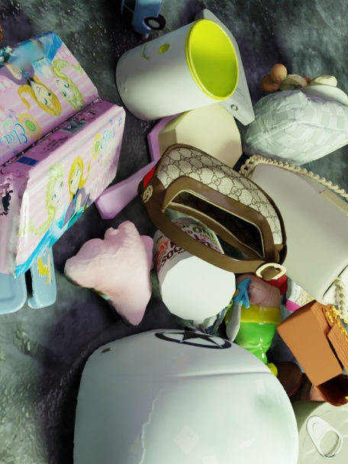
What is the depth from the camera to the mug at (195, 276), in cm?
73.8
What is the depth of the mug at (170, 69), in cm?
74.3
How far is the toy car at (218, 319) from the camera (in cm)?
80.0
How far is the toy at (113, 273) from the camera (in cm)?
69.5
